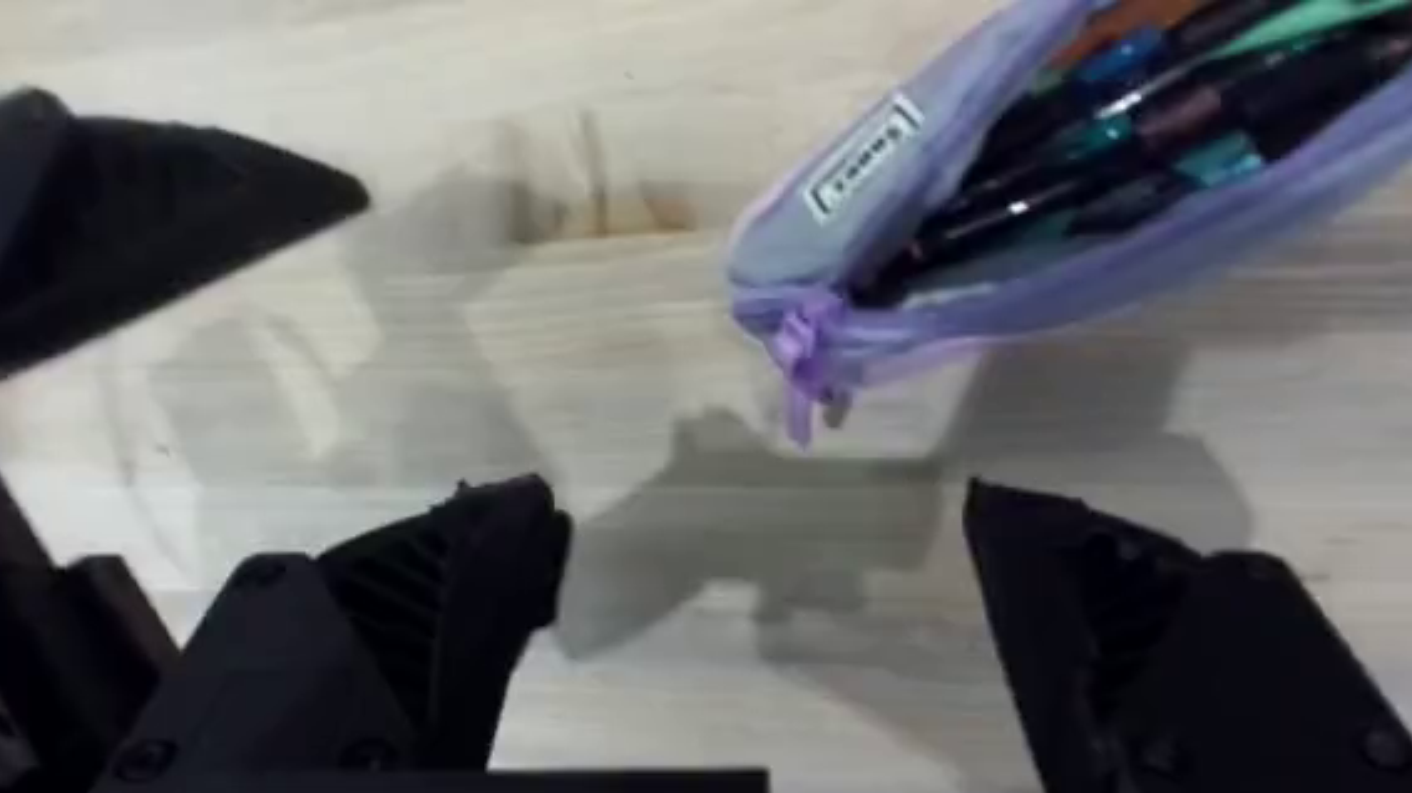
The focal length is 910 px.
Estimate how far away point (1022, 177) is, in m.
0.262
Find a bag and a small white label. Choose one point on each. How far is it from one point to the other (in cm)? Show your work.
Bag: at (834, 190), depth ≈ 24.5 cm
Small white label: at (888, 132), depth ≈ 24.0 cm
Difference across the image ≈ 2.0 cm
Depth difference = 24.5 − 24.0 = 0.5 cm
Total distance = √(difference across the image² + depth difference²) = √(2.0² + 0.5²) = 2.1 cm
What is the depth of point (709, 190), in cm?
32.0
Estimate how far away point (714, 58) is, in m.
0.315
